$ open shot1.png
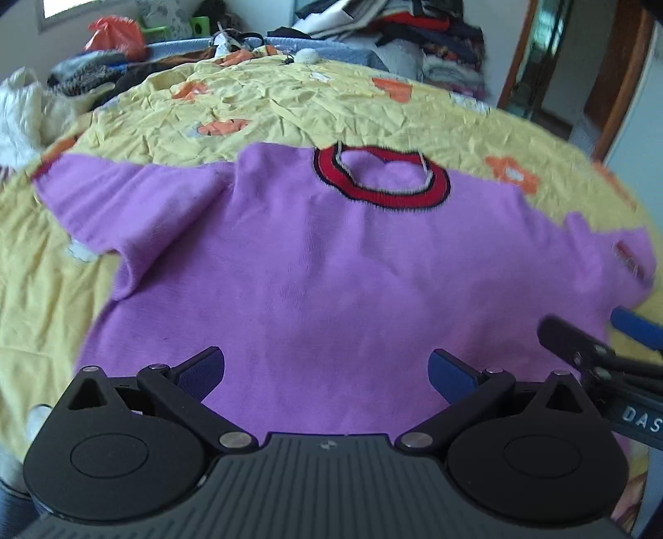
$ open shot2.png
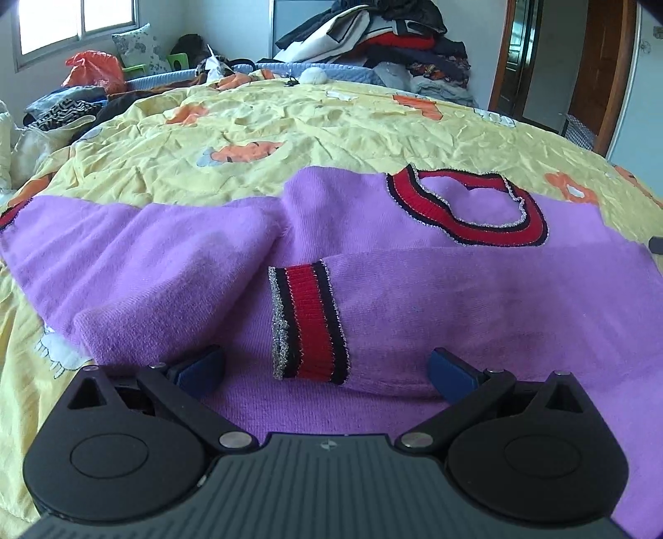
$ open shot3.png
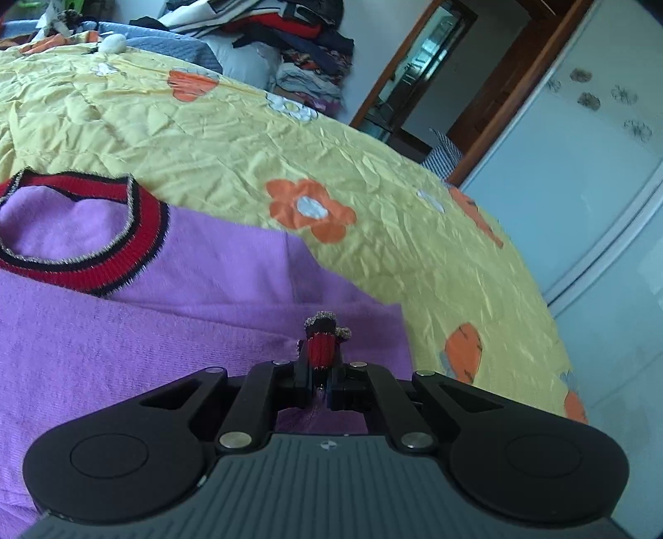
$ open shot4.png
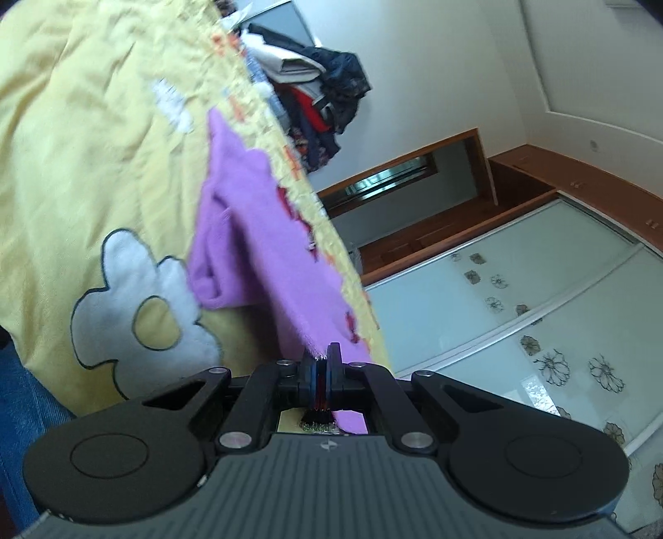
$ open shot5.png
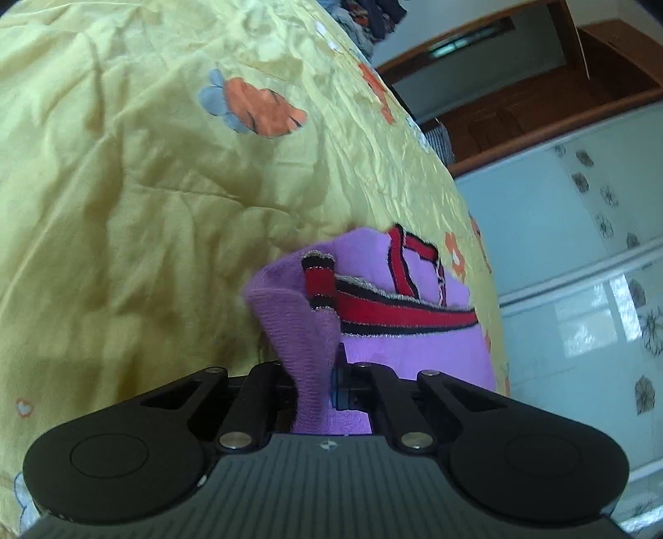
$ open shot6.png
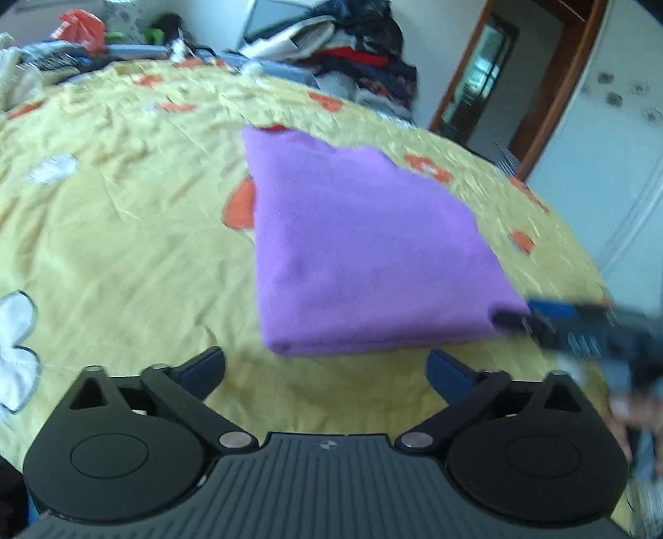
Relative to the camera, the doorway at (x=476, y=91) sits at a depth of three hundred twenty-four centimetres.
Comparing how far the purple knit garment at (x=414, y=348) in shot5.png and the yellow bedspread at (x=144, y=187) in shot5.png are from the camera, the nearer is the yellow bedspread.
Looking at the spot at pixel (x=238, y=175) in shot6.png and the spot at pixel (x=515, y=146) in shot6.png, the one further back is the spot at pixel (x=515, y=146) in shot6.png.
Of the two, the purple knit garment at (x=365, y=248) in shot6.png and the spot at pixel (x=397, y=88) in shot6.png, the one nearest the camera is the purple knit garment at (x=365, y=248) in shot6.png.
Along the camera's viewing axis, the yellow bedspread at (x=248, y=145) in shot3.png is thirty-three centimetres out.
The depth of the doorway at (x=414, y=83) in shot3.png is three hundred twenty-nine centimetres.
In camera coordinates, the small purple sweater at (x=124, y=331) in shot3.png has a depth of fourteen centimetres.
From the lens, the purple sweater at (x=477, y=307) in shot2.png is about sixteen centimetres away.
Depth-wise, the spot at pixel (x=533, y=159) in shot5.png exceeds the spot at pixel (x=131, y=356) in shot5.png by one hundred seventeen centimetres.
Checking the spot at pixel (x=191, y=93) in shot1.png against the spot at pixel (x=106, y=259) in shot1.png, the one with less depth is the spot at pixel (x=106, y=259) in shot1.png.
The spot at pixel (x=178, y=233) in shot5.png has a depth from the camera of eleven centimetres.
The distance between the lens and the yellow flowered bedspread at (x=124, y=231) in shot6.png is twenty centimetres.
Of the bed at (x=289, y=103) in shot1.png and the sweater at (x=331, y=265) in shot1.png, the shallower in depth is the sweater.
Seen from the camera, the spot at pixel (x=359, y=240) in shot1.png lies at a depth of twenty-seven centimetres.
